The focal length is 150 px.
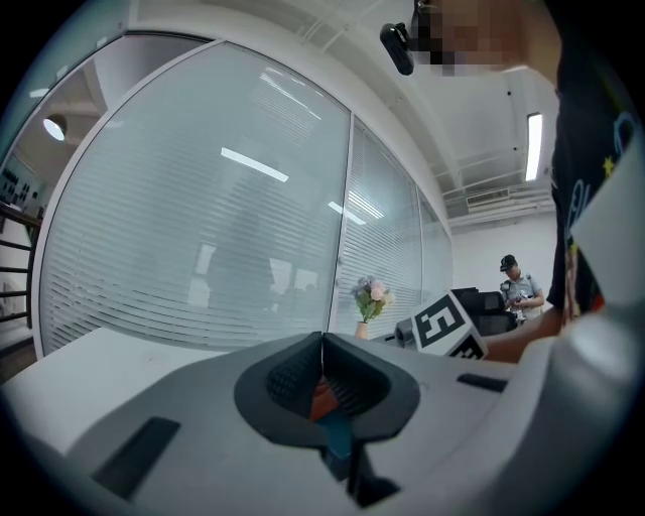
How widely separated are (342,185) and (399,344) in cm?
74.0

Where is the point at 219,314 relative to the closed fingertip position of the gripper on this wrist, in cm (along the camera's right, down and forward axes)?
(-31.9, 12.2, 28.3)

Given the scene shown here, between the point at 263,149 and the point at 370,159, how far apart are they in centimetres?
78.5

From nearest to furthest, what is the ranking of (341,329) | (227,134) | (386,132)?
(227,134), (341,329), (386,132)

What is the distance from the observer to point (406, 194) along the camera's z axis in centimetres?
127.5

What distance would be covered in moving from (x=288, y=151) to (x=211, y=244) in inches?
19.26

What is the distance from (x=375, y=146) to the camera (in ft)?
3.439

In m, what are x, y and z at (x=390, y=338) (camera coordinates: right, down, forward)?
(0.107, 0.128, 0.211)

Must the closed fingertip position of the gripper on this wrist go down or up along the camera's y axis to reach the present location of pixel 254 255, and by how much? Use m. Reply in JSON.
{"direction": "up", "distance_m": 0.059}

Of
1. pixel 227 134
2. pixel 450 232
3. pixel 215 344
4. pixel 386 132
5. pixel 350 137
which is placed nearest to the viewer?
pixel 215 344

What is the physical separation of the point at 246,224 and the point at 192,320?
1.121 ft

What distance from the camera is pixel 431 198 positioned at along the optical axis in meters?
1.892

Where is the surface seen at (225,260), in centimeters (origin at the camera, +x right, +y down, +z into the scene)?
(-29.5, 1.0, 41.8)

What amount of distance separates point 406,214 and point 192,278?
146.8 centimetres

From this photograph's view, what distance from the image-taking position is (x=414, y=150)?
176.7cm

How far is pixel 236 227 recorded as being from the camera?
1.454 feet

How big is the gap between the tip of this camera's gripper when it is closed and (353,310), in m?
0.644

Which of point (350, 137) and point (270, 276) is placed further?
point (350, 137)

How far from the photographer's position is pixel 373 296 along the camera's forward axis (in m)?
0.537

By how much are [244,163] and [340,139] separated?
0.627m

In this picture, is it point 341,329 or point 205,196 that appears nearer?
point 205,196

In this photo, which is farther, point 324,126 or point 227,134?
point 324,126

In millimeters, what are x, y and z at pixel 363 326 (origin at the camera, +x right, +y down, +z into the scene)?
(163, 274, 562)

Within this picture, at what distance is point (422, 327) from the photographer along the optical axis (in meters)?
0.155

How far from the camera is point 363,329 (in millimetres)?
557

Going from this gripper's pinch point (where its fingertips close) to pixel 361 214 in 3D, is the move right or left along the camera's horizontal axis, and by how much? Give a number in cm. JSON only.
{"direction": "right", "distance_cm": 20.8}

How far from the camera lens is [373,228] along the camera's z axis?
0.867 meters
